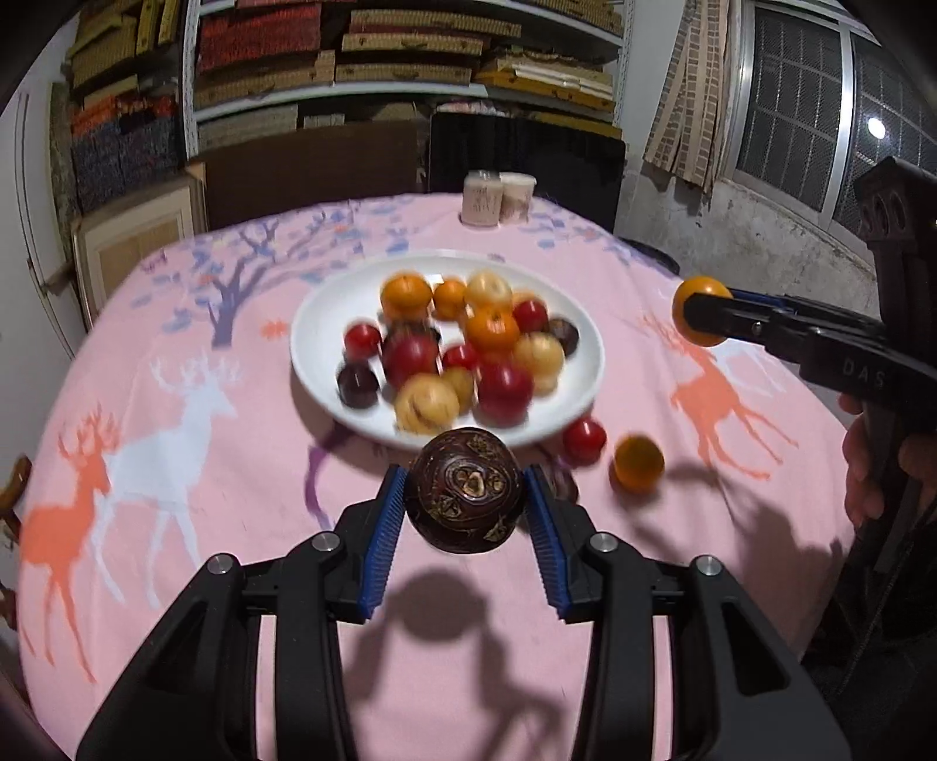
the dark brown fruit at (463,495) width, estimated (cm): 3.8
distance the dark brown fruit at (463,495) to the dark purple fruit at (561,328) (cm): 22.6
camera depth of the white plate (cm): 32.5
